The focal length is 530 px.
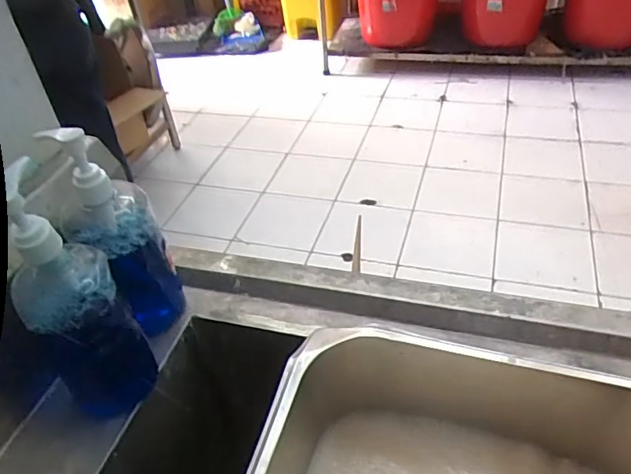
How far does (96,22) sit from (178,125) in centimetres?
64.0

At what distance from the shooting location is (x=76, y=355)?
421 mm

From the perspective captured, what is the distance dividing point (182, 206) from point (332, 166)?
58.4 cm

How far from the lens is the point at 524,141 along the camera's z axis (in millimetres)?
2103

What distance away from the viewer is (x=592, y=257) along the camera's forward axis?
1607 millimetres

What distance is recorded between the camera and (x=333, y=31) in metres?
2.72

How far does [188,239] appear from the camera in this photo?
1.81 m

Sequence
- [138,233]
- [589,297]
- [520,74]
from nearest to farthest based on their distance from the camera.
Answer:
[138,233], [589,297], [520,74]

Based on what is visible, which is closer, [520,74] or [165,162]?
[165,162]

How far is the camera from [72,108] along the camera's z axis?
1518 mm

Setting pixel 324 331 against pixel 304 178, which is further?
pixel 304 178

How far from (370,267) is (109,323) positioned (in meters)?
1.30

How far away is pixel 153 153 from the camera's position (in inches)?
83.57

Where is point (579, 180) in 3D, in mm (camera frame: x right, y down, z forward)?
(957, -206, 1921)

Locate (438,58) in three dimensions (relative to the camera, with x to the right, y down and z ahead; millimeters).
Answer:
(590, -858, 2549)

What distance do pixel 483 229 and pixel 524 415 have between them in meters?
1.37

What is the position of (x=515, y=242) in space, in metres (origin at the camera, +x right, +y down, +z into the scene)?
(0.639, 0.016, 1.696)

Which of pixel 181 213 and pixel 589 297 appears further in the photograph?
pixel 181 213

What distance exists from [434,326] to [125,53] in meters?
2.25

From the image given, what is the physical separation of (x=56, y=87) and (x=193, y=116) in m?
0.88

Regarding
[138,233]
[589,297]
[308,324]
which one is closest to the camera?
[138,233]

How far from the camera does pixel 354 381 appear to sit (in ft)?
1.60

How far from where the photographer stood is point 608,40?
230.3cm
